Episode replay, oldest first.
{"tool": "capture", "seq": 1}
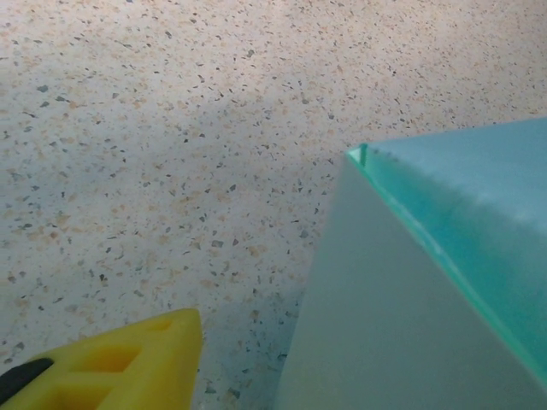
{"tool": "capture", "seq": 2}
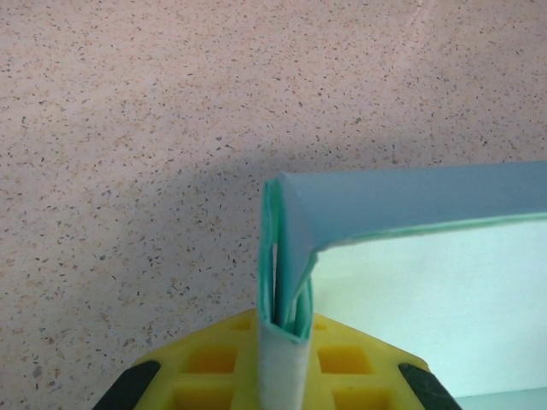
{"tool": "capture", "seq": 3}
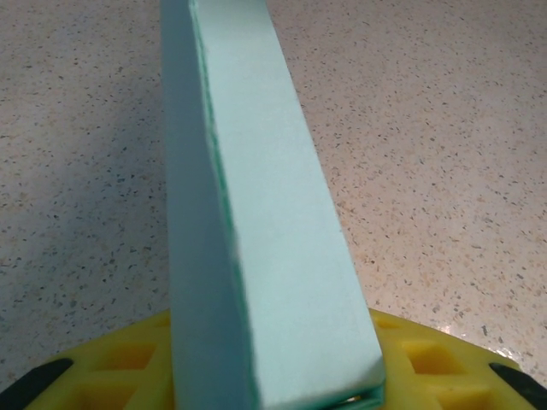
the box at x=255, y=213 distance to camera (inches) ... 2.8
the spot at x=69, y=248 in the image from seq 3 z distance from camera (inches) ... 7.7
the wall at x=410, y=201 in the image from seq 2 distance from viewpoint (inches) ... 2.8
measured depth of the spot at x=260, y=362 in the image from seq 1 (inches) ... 4.9
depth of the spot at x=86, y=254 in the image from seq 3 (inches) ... 7.7
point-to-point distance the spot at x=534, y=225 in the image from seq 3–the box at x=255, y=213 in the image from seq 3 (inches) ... 9.6
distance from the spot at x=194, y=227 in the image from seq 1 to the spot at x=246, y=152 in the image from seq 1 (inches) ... 1.8
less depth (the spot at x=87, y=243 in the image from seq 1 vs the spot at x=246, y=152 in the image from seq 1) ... spot at x=87, y=243 in the image from seq 1
